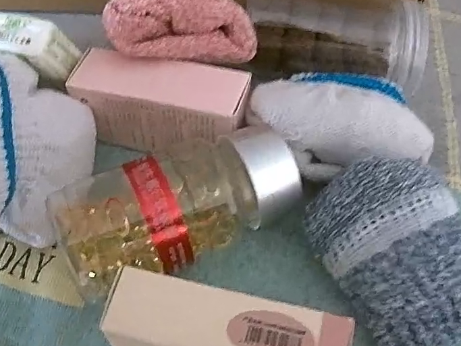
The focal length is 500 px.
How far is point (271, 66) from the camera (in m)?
0.24
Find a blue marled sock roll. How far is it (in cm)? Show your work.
Pixel: (405, 253)
Edges: (343, 293), (460, 215)
Size in the image = sqrt((460 - 343)^2 + (293 - 215)^2) = 141 px
Actual size ≈ 5.1 cm
Depth = focal length * actual size / size in the image = 500 * 5.1 / 141 = 18.1 cm
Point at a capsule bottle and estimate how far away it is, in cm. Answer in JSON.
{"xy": [163, 219], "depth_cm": 16.5}
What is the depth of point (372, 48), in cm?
22.4
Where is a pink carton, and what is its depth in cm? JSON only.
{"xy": [163, 97], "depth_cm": 19.5}
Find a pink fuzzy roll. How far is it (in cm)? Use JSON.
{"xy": [183, 23], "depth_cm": 19.4}
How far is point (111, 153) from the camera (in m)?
0.23
